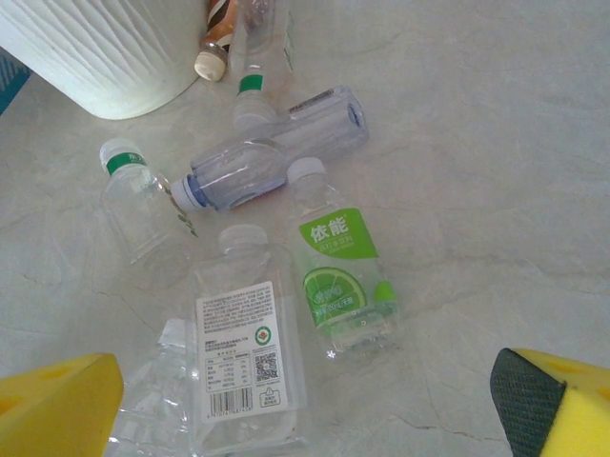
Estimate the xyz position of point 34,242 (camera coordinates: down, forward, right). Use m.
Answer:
(0.014, 0.422, -0.302)

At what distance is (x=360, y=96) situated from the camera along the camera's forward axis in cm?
37.2

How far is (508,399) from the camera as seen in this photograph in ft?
0.283

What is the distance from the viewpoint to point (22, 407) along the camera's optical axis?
6.6 centimetres

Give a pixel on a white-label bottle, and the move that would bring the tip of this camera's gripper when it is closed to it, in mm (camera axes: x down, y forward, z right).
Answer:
(243, 353), offset (48, 159, -40)

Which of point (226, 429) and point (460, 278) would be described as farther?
point (460, 278)

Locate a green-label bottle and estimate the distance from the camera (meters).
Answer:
[338,271], 0.248 meters

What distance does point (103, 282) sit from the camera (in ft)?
1.219

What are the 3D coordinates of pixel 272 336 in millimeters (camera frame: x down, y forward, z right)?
(71, 249, -19)

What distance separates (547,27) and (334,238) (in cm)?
29.5

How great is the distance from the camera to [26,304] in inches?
15.33

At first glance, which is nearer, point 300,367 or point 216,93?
point 300,367

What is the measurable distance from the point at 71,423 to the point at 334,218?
0.208 metres

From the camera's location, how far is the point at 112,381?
0.091 meters

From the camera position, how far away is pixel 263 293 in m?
0.263

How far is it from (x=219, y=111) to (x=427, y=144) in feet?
0.753

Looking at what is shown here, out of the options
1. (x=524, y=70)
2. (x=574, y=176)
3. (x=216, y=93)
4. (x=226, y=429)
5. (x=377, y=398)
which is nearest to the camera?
(x=226, y=429)

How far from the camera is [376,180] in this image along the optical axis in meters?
0.331

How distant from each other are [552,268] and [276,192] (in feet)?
0.755
